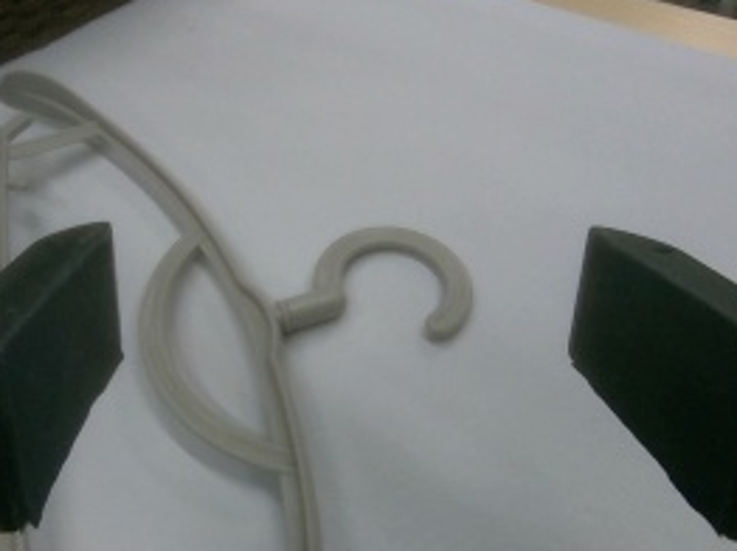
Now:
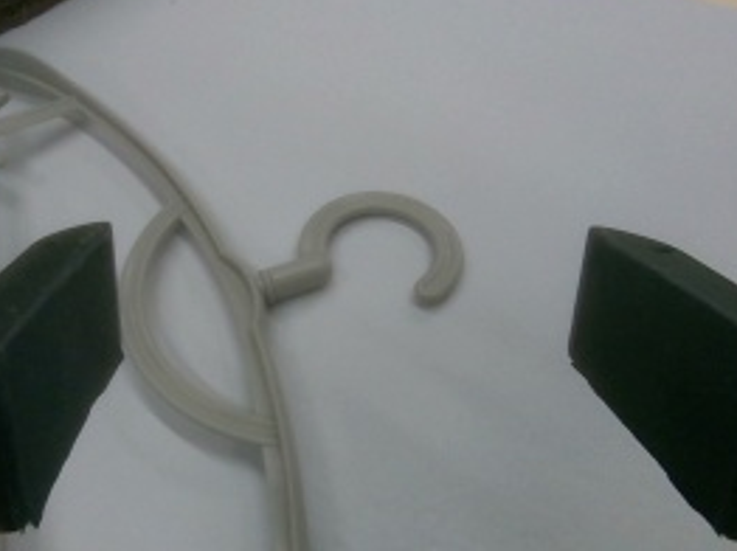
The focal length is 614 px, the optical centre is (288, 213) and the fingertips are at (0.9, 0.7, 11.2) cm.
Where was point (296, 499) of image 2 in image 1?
[312, 527]
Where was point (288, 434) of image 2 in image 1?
[304, 462]
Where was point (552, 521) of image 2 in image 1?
[558, 549]
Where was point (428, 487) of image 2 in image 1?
[439, 517]
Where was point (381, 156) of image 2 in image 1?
[392, 191]
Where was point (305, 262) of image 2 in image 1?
[320, 294]
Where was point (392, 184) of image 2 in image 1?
[403, 219]
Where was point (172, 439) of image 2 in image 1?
[192, 465]
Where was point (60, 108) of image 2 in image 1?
[82, 133]
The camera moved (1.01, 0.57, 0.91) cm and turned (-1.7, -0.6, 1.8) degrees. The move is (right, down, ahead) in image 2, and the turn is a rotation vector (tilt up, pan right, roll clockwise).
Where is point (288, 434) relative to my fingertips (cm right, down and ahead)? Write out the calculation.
In image 1: (304, 462)
Lens distortion: small
Corrected for the turn = (304, 462) rotated by (1.7, 0.6, -1.8) degrees = (318, 440)
Disparity in x = 318 - 288 = 30 px
Pixels from centre = 318 - 288 = 30 px
Depth = (focal length * move right - pixels from centre * move ahead) / disparity = (614 * 1.01 - 30 * 0.91) / 30 = (620.14 - 27.3) / 30 = 592.84 / 30 = 19.8 cm
Right of the camera = (x - centre x) * depth / focal length = (288 - 288) * 19.8 / 614 = 0.0 cm
Down from the camera = (y - centre y) * depth / focal length = (434 - 213) * 19.8 / 614 = 7.1 cm
From the fingertips = (right, down, depth) - fingertips = (0.0, 7.1, 19.8) - (0.9, 0.7, 11.2) = (-0.9, 6.4, 8.6) cm
Is that point where the fingertips would close? no
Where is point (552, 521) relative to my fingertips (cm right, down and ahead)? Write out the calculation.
In image 1: (558, 549)
Lens distortion: small
Corrected for the turn = (558, 549) rotated by (1.7, 0.6, -1.8) degrees = (572, 519)
Disparity in x = 572 - 552 = 20 px
Pixels from centre = 572 - 288 = 284 px
Depth = (focal length * move right - pixels from centre * move ahead) / disparity = (614 * 1.01 - 284 * 0.91) / 20 = (620.14 - 258.44) / 20 = 361.7 / 20 = 18.1 cm
Right of the camera ~ 7.9 cm
Down from the camera ~ 9.2 cm
From the fingertips = (right, down, depth) - fingertips = (7.9, 9.2, 18.1) - (0.9, 0.7, 11.2) = (7.0, 8.5, 6.9) cm
Is that point where the fingertips would close? no
